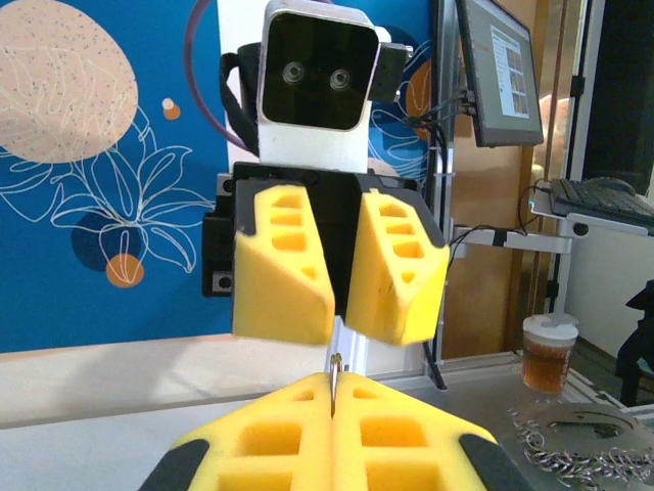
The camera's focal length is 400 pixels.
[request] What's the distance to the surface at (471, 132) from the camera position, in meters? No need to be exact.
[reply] 0.92 m from the camera.
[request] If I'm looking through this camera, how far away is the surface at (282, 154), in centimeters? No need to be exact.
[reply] Roughly 18 cm from the viewpoint.
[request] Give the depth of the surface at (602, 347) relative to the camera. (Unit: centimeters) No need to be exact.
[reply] It's about 231 cm away.
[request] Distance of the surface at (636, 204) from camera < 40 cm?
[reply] no
